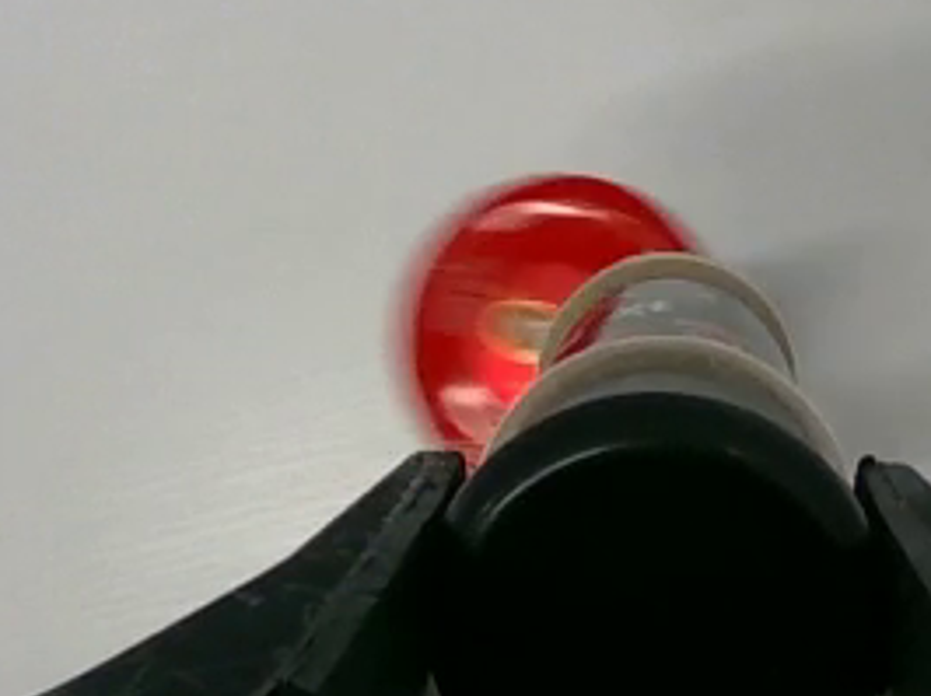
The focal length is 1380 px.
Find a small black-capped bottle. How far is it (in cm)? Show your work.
Pixel: (652, 592)
Edges: (460, 545), (866, 545)
Size in pixels = 866 - 460 = 406 px
Physical size: about 3.5 cm
Depth = focal length * physical size / size in pixels = 1380 * 3.5 / 406 = 11.9 cm
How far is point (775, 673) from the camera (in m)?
0.119
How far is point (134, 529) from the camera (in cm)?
42.6
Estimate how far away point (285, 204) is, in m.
0.436
